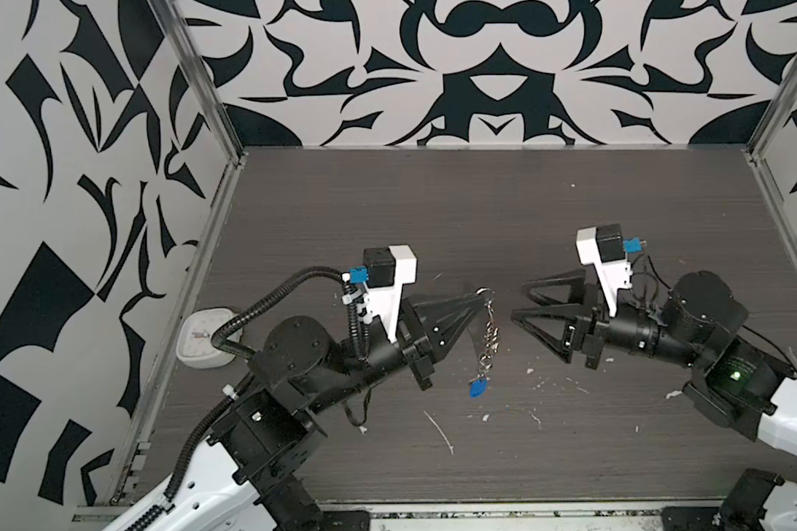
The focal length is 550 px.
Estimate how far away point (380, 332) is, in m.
0.560
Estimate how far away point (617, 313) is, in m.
0.590
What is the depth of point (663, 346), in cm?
58.4
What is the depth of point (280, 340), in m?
0.491
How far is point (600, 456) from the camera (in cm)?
82.3
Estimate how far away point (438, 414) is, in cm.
86.4
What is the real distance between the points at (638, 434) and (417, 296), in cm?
47.7
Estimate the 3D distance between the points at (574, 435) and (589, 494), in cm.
8.4
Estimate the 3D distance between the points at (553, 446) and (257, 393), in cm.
47.8
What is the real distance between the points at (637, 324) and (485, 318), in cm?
16.3
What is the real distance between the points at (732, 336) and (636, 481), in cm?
40.7
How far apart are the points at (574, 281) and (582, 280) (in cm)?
0.8
